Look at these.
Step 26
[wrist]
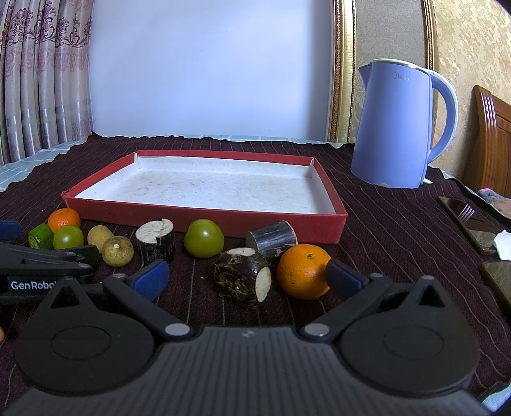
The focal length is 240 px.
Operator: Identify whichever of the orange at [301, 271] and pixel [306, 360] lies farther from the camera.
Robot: The orange at [301, 271].
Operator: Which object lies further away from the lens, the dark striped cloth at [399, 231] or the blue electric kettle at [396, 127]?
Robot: The blue electric kettle.
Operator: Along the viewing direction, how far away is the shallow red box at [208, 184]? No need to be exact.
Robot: 346 millimetres.
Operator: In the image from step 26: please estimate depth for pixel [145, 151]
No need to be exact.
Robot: 392 millimetres.
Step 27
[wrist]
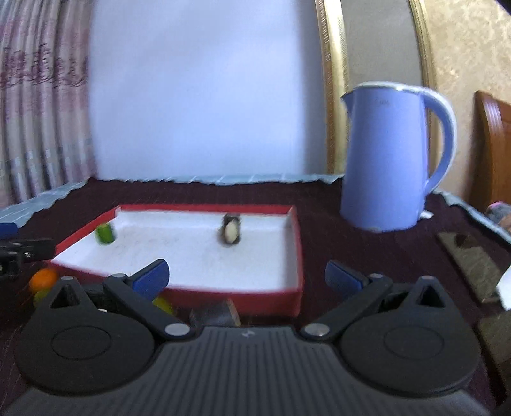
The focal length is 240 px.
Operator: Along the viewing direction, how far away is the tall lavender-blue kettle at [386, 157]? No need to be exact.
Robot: 304 millimetres.
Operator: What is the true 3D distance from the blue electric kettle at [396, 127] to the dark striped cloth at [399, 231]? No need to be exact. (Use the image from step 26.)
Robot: 193 millimetres.
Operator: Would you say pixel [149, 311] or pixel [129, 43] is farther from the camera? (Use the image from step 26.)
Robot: Pixel [129, 43].
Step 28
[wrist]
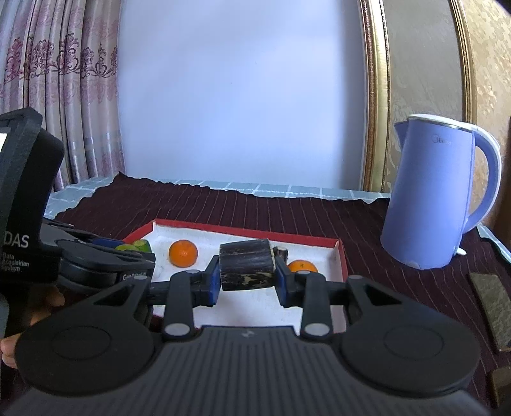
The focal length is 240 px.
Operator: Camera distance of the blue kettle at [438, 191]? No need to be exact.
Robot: 261 millimetres.
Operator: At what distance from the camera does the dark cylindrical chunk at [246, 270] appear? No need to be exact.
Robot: 122 millimetres.
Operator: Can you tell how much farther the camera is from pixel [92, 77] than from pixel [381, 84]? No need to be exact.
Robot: 346 millimetres.
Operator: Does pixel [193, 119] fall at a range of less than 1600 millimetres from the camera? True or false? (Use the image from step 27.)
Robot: True.
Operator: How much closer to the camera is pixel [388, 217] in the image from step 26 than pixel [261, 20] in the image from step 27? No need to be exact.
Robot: 463 millimetres.
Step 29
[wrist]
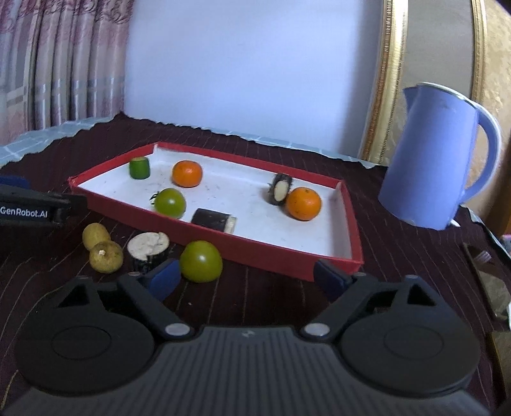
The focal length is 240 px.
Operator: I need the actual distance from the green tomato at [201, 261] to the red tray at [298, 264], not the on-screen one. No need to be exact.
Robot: 77 millimetres.
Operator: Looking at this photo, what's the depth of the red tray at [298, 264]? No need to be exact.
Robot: 184 millimetres.
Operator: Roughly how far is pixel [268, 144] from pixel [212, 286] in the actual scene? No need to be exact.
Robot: 513 millimetres.
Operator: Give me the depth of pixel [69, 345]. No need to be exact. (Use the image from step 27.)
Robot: 39 millimetres.
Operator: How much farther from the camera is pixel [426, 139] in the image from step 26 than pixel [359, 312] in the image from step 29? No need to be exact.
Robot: 262 millimetres.
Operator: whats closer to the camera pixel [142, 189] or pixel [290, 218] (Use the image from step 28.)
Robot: Pixel [290, 218].
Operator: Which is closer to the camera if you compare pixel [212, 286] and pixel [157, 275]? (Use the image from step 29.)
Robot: Pixel [157, 275].
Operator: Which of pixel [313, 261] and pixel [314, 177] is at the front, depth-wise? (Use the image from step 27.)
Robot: Pixel [313, 261].
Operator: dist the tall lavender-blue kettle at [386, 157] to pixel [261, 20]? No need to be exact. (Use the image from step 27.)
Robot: 791 millimetres.
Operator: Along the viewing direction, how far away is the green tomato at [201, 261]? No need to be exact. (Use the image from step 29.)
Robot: 170 millimetres.
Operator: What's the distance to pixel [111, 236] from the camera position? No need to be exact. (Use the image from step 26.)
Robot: 195 millimetres.
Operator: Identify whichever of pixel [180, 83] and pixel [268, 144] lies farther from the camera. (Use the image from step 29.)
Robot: Pixel [180, 83].
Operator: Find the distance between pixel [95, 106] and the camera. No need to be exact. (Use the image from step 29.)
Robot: 995 millimetres.
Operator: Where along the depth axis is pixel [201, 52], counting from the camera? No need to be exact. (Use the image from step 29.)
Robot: 879 millimetres.
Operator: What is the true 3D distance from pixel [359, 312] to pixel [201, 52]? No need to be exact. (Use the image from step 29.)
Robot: 1091 millimetres.
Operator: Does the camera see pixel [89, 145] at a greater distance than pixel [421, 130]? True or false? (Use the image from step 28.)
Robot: True.
